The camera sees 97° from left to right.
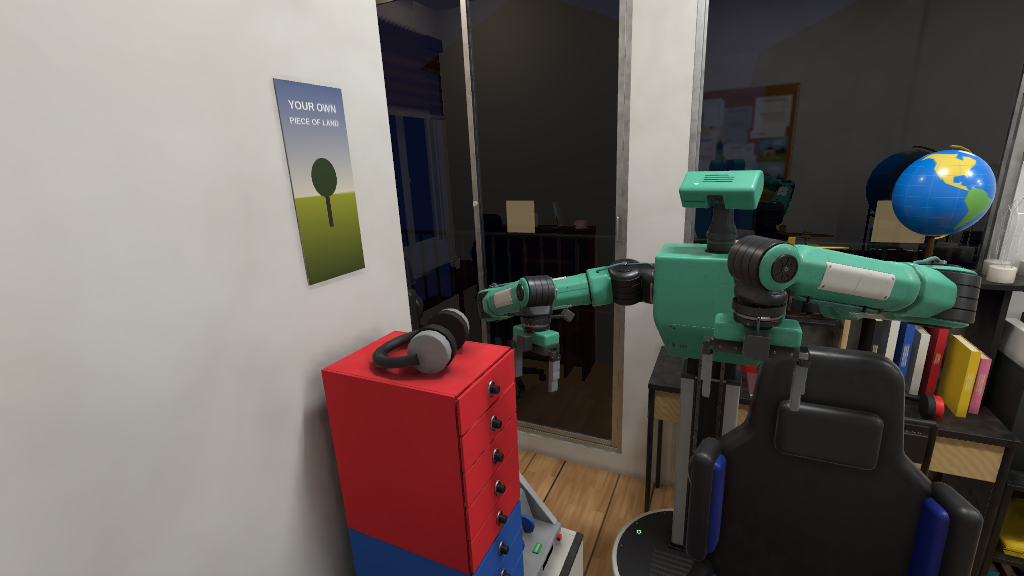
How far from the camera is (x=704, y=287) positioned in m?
1.196

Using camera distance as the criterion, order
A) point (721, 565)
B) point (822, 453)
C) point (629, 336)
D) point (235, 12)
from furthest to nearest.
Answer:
point (629, 336) > point (721, 565) > point (822, 453) > point (235, 12)

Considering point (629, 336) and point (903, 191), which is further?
point (629, 336)

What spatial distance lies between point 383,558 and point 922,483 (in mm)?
985

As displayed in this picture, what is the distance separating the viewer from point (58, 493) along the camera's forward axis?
21.57 inches

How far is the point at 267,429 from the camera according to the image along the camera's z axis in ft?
2.628

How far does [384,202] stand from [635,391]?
1744 millimetres

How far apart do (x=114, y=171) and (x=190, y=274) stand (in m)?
0.160

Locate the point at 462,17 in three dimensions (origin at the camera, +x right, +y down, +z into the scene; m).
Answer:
(-0.241, -1.317, 2.211)

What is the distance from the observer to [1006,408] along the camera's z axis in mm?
1513

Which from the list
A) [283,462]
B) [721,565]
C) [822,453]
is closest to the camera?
[822,453]

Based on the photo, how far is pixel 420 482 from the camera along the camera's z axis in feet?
2.667

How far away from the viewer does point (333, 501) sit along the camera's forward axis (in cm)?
95.7

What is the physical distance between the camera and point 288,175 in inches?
31.52

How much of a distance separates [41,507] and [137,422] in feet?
0.396

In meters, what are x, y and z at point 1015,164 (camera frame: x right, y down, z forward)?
(1.700, -0.417, 1.533)

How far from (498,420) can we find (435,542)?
0.833 feet

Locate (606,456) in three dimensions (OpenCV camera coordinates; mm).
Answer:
(520, 927, 2497)

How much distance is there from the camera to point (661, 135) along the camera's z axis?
77.04 inches

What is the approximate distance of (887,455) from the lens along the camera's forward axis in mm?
767

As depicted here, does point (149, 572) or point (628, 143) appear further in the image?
point (628, 143)

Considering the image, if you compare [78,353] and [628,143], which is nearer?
[78,353]

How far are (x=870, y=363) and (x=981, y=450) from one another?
1184mm
